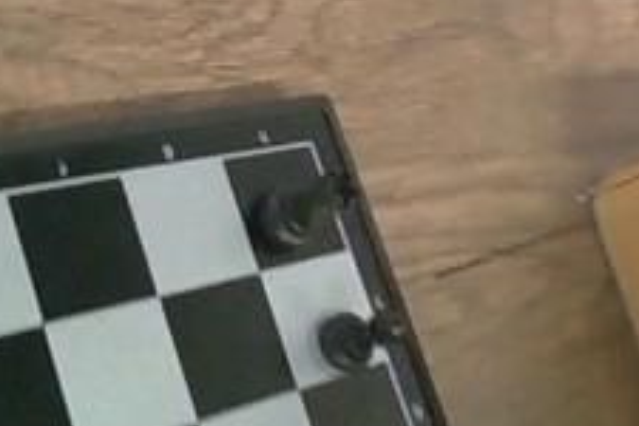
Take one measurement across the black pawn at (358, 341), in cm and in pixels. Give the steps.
Real span ~ 1.9 cm
Edge pixels: (319, 344), (392, 339)
Span in the image = sqrt((392 - 319)**2 + (344 - 339)**2) = 73 px
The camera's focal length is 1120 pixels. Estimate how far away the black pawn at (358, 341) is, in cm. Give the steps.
Depth = focal length * real span / span in the image = 1120 * 1.9 / 73 = 29.2 cm
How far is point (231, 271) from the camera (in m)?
0.286
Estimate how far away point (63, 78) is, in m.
0.302
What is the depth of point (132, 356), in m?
0.263
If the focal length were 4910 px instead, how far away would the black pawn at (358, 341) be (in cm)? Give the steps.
Depth = focal length * real span / span in the image = 4910 * 1.9 / 73 = 127.8 cm
